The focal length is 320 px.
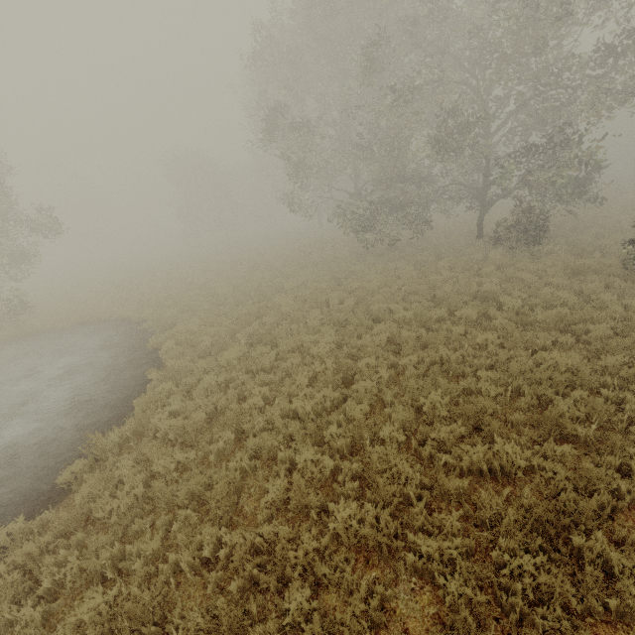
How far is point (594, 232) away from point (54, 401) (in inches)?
1033

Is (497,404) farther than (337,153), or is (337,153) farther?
(337,153)

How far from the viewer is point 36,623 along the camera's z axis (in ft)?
13.5

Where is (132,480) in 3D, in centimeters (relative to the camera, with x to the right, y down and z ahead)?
(-348, 307, 597)

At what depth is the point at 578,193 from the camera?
16641mm

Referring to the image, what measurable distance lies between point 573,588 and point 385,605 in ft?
6.80

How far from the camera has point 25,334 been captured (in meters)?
17.8

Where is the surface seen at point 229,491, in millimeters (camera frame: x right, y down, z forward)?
(-1485, 2946, 5371)

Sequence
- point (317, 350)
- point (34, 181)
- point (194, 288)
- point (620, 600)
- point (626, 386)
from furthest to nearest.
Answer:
1. point (34, 181)
2. point (194, 288)
3. point (317, 350)
4. point (626, 386)
5. point (620, 600)

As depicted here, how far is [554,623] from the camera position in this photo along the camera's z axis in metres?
3.34

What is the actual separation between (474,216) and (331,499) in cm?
2937

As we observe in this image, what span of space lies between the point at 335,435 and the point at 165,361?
7.77 meters

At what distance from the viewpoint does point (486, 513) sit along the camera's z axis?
4.44 meters

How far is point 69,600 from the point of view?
4.54 meters

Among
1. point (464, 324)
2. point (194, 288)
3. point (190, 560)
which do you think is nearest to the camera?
point (190, 560)

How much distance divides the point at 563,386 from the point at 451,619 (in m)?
5.23

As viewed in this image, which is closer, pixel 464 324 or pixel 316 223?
pixel 464 324

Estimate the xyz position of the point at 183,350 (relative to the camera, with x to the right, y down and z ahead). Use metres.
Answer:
(-4.63, 1.14, 10.93)

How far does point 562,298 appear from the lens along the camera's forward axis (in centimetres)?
1009

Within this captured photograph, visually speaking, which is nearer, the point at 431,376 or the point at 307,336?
the point at 431,376
